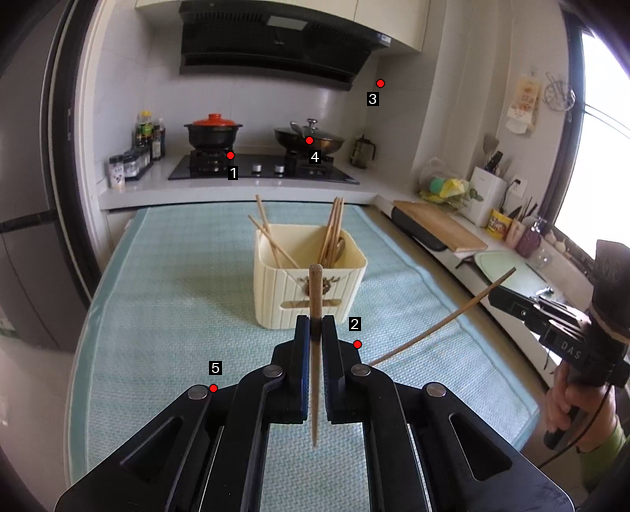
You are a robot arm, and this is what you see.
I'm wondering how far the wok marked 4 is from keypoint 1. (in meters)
0.331 m
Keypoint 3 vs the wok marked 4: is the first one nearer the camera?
no
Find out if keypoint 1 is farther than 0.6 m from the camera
yes
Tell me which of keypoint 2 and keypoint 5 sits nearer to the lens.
keypoint 5
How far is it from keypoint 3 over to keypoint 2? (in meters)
1.398 m
